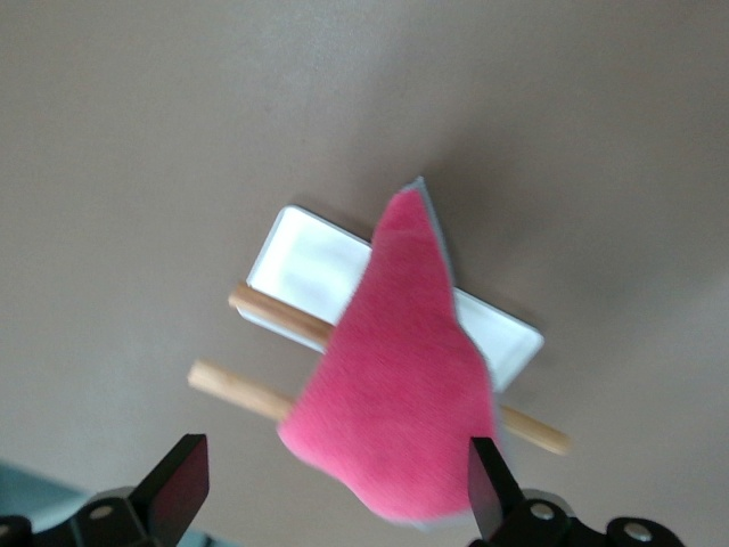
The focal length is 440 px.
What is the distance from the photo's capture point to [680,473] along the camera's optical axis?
45.2cm

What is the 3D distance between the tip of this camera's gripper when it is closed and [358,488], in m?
0.09

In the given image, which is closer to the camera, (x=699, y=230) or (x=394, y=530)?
(x=699, y=230)

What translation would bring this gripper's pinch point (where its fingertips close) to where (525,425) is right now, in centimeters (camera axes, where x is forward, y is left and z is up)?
(12.4, -11.4, -3.4)

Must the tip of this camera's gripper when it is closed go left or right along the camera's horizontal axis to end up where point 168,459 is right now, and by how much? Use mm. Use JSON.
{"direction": "left", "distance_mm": 49}

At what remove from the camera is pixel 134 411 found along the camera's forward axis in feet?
1.43

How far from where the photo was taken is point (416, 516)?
0.24 metres

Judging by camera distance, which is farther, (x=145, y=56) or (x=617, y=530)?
(x=145, y=56)

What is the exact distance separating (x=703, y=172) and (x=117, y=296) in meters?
0.47

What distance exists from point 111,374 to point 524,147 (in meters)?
0.41

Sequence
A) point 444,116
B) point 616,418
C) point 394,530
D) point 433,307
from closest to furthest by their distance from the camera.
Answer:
1. point 433,307
2. point 444,116
3. point 616,418
4. point 394,530

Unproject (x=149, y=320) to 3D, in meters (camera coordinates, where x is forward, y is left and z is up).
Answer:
(0.386, 0.192, -0.037)

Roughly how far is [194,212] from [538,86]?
26.2 cm

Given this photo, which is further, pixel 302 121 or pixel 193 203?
pixel 193 203

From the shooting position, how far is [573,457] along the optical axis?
447 mm

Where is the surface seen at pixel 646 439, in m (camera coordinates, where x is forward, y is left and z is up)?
(0.432, -0.275, -0.159)

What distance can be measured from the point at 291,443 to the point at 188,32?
0.861ft

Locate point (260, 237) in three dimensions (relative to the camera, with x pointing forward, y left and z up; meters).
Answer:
(0.346, 0.084, 0.032)

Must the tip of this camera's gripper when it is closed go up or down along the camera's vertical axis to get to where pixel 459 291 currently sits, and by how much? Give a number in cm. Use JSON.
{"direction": "up", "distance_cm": 5.2}

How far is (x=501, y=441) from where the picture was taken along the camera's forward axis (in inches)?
10.42

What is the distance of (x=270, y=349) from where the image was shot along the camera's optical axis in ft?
1.30

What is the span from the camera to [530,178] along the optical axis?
0.32 meters

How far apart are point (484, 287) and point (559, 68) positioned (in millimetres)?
165

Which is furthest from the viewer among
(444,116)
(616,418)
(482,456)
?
(616,418)

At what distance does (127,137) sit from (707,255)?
44.5 cm

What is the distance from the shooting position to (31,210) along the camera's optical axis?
34.2 cm

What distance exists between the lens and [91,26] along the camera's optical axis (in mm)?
282
